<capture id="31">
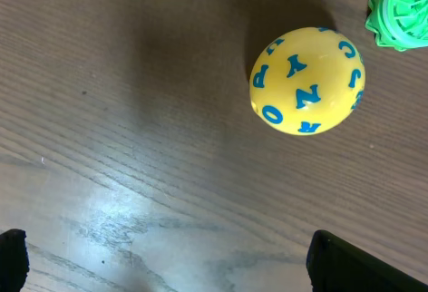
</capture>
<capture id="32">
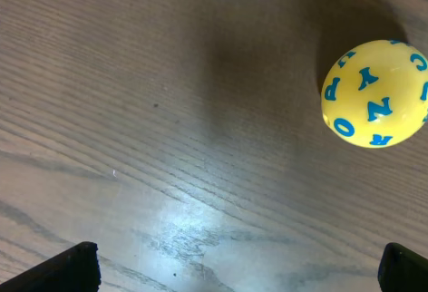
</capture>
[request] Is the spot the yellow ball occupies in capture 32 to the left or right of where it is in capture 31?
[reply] right
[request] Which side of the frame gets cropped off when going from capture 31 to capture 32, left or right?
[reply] right
